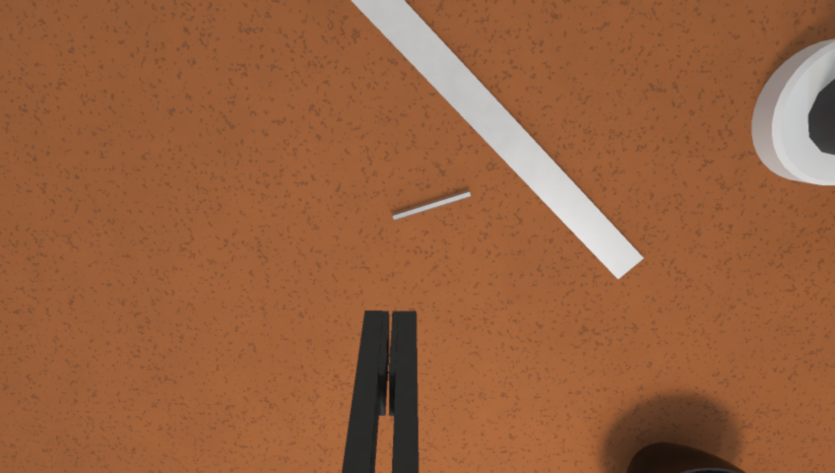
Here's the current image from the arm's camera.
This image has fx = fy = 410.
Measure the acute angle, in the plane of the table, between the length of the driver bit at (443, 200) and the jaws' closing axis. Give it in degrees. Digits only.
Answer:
20
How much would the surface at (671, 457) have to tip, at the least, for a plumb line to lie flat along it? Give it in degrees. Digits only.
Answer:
23
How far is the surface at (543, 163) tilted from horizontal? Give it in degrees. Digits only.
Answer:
0
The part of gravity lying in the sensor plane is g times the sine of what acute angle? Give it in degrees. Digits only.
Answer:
16
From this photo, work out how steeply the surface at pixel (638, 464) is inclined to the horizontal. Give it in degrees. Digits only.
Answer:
59
